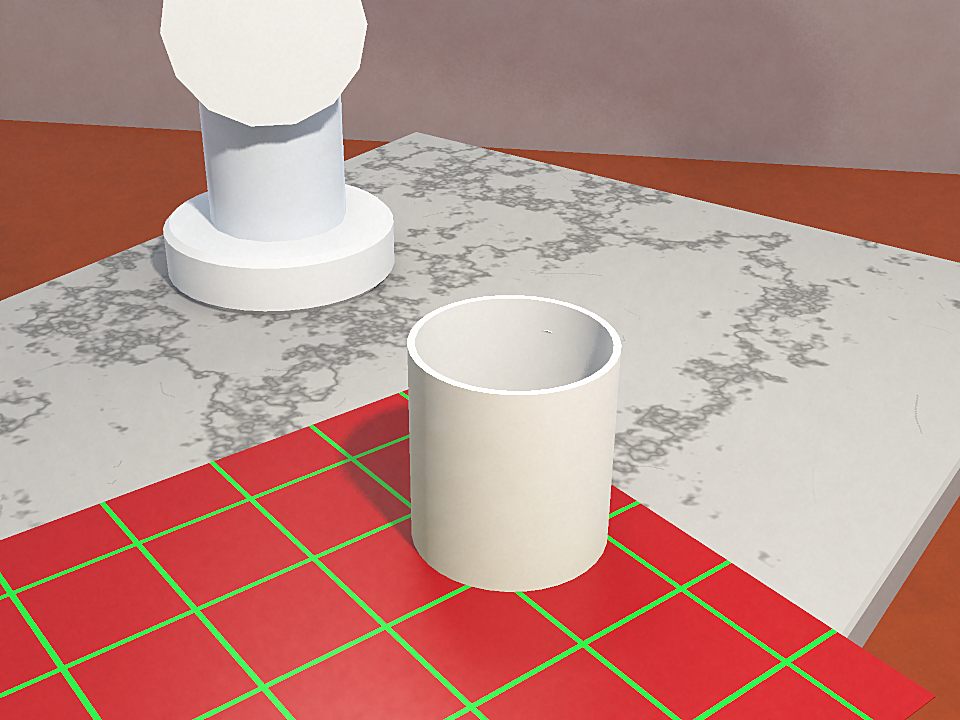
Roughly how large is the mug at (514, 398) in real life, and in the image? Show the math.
Physical span ≈ 12.5 cm
Endpoints: (514, 295), (514, 591)
Apparent span = 591 - 295 = 296 px
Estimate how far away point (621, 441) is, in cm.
59.3
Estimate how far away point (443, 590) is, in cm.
49.2
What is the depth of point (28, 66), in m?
3.868
